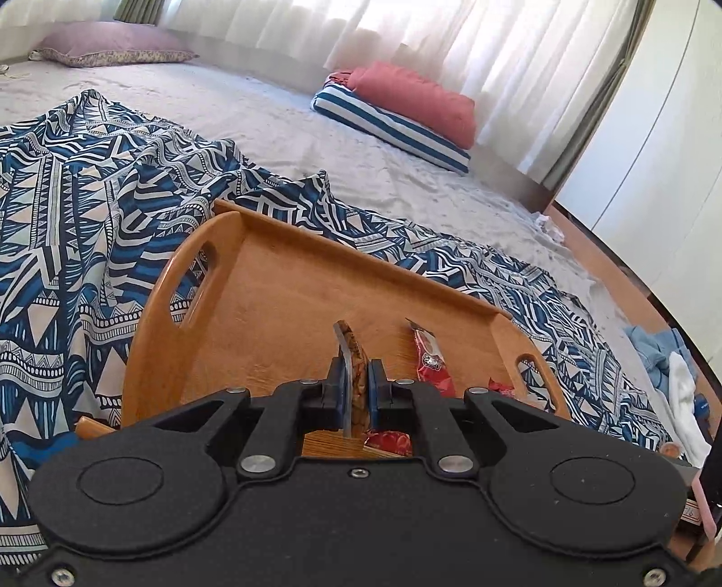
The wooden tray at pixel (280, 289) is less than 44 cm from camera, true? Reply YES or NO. YES.
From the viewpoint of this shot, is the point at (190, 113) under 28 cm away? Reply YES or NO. NO.
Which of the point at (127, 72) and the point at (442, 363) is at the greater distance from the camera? The more distant is the point at (127, 72).
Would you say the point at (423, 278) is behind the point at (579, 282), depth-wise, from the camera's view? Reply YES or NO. NO.
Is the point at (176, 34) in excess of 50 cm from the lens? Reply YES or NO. YES.
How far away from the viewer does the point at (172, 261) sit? Roughly 19.1 cm.
